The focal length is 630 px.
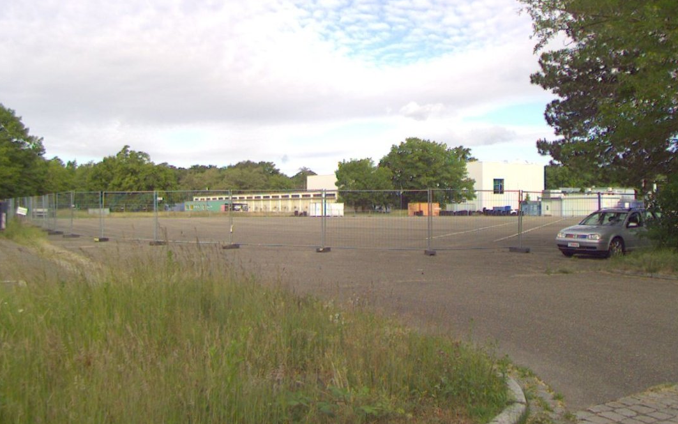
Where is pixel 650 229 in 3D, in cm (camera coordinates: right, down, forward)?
(811, 43, 1692)

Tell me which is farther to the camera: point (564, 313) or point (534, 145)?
point (534, 145)

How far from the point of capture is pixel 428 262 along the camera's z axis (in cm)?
1634

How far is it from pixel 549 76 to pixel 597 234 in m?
7.68

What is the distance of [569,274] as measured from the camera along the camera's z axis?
46.1 feet

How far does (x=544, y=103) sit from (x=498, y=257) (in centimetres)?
866

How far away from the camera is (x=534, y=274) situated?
14127 millimetres

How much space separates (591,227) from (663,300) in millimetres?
8705

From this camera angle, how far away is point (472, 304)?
9749 millimetres

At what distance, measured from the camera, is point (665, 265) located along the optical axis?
14.6m

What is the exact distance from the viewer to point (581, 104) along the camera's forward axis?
75.2 feet

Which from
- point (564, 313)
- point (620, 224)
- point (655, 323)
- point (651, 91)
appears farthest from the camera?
point (620, 224)

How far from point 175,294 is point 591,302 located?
6433mm

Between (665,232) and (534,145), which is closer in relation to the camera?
(665,232)

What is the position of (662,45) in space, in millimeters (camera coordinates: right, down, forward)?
(6762, -3362, 13423)

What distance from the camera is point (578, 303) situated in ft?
32.2

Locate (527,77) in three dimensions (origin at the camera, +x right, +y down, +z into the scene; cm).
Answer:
(733, -504, 2475)

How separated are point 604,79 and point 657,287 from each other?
44.8 feet

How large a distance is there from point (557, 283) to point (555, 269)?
368cm

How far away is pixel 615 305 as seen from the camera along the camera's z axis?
9.74 meters

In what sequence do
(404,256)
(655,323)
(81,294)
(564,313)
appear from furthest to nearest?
(404,256) > (564,313) > (655,323) > (81,294)

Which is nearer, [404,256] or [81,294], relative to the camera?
[81,294]

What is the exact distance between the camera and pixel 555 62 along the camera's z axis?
19735mm
